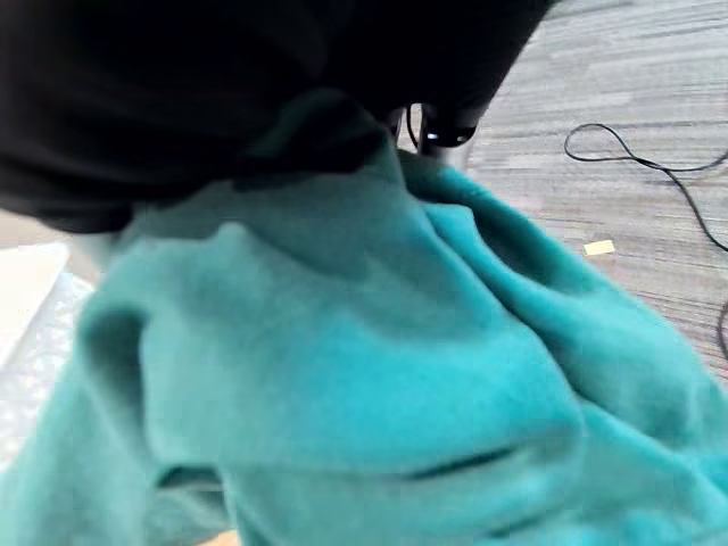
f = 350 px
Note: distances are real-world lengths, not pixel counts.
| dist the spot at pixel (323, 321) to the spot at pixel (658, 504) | 2.8 inches |
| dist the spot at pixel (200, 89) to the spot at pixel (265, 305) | 1.4 inches |
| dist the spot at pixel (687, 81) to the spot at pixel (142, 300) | 49.9 inches |
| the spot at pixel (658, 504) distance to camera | 2.6 inches |
